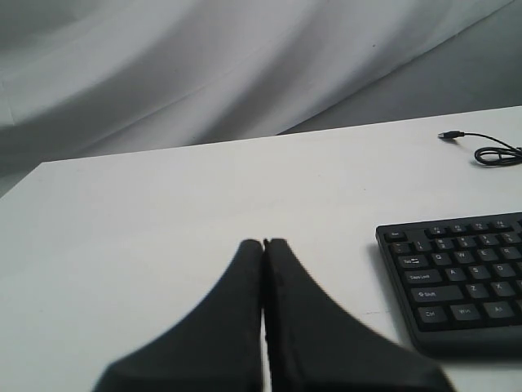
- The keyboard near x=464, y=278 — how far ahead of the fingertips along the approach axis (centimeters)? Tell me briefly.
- 16.9 cm ahead.
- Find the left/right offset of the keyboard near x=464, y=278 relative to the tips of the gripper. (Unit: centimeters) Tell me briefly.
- Looks like 15.9 cm to the right.
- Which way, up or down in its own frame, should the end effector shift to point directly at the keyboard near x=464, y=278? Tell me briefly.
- It's down in the gripper's frame.
